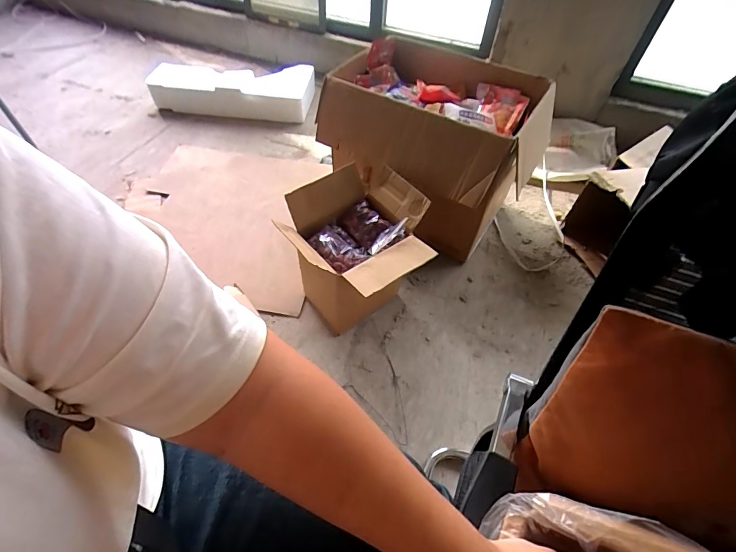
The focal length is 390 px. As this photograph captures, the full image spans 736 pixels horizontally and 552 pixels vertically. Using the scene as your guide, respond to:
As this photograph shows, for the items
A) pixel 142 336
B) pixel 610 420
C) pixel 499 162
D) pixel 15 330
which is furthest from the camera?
pixel 499 162

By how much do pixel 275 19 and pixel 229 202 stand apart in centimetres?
143.4

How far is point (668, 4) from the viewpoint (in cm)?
156.4

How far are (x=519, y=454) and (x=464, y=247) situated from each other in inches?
35.91

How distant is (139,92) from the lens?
7.011 ft

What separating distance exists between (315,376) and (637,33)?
2115mm

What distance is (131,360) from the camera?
0.681ft

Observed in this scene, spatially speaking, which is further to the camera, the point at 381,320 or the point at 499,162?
the point at 381,320

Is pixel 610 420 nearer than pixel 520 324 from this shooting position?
Yes

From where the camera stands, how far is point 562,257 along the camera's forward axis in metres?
1.47

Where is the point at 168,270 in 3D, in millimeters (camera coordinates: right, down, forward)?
(-115, -3, 224)

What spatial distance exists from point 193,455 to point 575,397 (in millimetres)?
403

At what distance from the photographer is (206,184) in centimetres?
166.3

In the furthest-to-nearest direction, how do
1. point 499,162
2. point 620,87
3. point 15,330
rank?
point 620,87 → point 499,162 → point 15,330

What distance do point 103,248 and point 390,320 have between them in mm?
1108

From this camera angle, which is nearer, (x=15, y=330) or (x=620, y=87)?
(x=15, y=330)

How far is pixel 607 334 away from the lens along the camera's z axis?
1.076 feet

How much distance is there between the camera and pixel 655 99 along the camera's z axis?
1911 millimetres

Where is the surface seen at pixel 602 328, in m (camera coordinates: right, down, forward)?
(0.200, 0.045, 0.329)

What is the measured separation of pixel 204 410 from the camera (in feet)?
0.77

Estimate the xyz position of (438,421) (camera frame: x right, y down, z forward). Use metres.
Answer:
(0.198, 0.407, 1.084)

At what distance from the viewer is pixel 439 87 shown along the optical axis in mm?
1373

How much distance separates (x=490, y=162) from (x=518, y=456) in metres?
0.83
